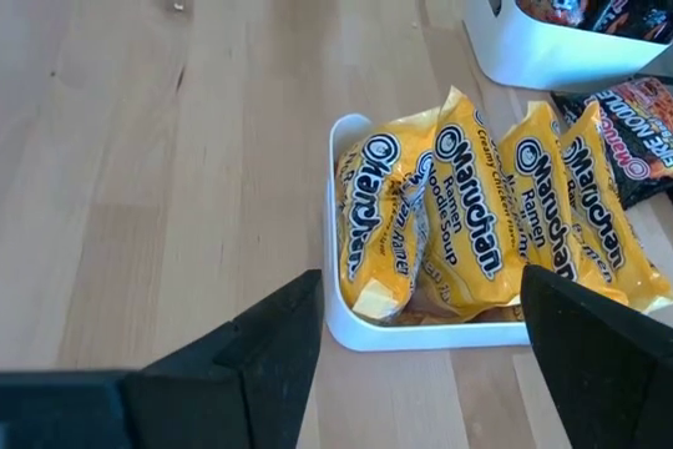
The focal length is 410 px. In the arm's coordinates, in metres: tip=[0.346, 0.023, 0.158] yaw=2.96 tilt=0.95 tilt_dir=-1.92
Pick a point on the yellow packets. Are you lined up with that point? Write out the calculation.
Yellow packets: at (482, 225)
Spot straight below the gripper: (336, 400)
Gap right in the picture ≈ 0.062 m
Gap up in the picture ≈ 0.076 m
Picture right, in the arm's axes = (cos(yaw), sin(yaw)) = (cos(2.96), sin(2.96)) = (-0.984, 0.181)
Picture up, in the arm's axes = (-sin(yaw), cos(yaw)) = (-0.181, -0.984)
Move = gap right × picture right + gap up × picture up = 0.062 × (-0.984, 0.181) + 0.076 × (-0.181, -0.984) = (-0.075, -0.064) m
Goal = tip + move = (0.346, 0.023) + (-0.075, -0.064) = (0.271, -0.041) m
Length of the move = √((-0.075)² + (-0.064)²) = 0.099 m
Lined up (within 0.02 m)? 0.099 ≥ 0.02, so no
